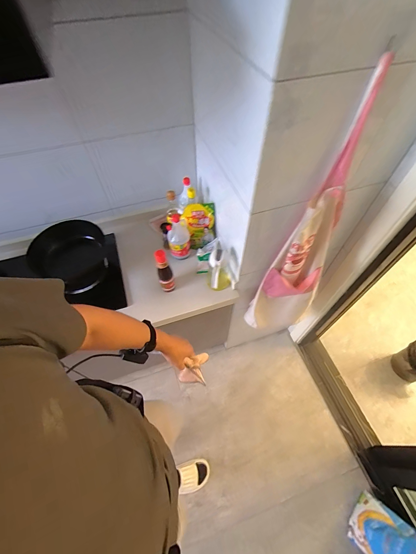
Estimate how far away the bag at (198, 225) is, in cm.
103.5
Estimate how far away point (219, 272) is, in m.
0.879
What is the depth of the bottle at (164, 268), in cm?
92.1
